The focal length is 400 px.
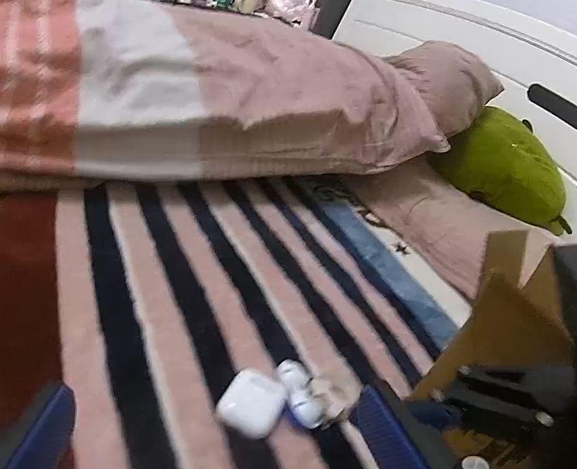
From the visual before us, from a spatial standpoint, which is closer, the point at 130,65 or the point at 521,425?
the point at 521,425

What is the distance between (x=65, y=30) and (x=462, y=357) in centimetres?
57.7

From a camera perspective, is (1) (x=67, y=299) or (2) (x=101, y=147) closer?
(1) (x=67, y=299)

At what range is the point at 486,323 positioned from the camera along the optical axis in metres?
0.279

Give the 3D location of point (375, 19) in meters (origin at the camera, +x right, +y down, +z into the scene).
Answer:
(0.361, -0.815, 1.336)

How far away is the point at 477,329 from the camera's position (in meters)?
0.289

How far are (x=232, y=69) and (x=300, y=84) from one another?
0.361 ft

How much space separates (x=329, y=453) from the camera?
10.33 inches

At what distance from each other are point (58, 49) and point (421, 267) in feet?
1.962

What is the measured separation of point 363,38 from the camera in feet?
4.516

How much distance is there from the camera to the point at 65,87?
0.399 metres

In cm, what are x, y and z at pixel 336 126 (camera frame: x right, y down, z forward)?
(7.8, -16.8, 60.6)

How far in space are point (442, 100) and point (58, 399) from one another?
76.2 cm

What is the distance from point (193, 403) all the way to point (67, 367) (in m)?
0.093

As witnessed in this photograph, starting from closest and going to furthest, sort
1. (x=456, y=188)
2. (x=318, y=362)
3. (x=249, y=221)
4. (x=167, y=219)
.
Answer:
(x=318, y=362), (x=167, y=219), (x=249, y=221), (x=456, y=188)

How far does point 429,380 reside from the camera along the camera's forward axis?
1.070ft

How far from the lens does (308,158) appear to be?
0.602 meters

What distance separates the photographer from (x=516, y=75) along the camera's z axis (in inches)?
35.45

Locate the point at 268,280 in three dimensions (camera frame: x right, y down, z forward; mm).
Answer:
(-22, 50, 425)

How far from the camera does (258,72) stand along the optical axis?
56.5 centimetres

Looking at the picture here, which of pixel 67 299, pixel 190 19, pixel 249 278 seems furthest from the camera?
pixel 190 19

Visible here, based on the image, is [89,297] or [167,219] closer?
[89,297]

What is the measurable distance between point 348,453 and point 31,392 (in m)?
0.232
